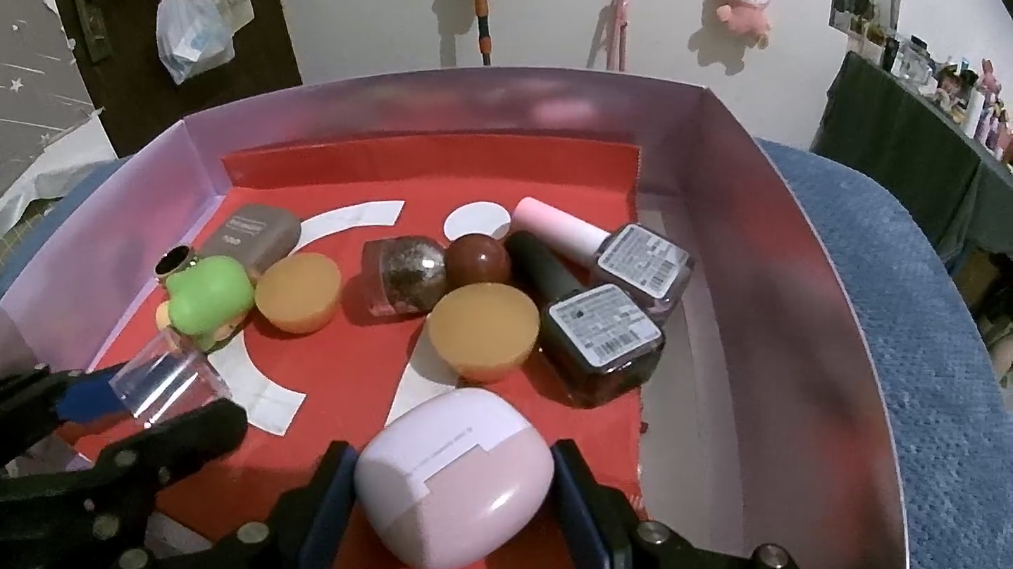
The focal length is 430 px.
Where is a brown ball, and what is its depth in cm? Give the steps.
Pixel: (480, 260)
Edge pixels: (445, 264), (509, 256)
Span in the image = √((509 - 445)² + (264 - 256)²) = 64 px
Real span ≈ 2.4 cm
Distance from the camera = focal length · real span / span in the image = 430 · 2.4 / 64 = 16.1 cm
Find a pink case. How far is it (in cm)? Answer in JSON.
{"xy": [454, 479], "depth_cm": 10.1}
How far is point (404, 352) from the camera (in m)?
0.164
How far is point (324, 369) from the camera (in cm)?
16.3
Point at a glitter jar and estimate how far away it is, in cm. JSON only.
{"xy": [404, 274], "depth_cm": 16.0}
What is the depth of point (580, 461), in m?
0.104
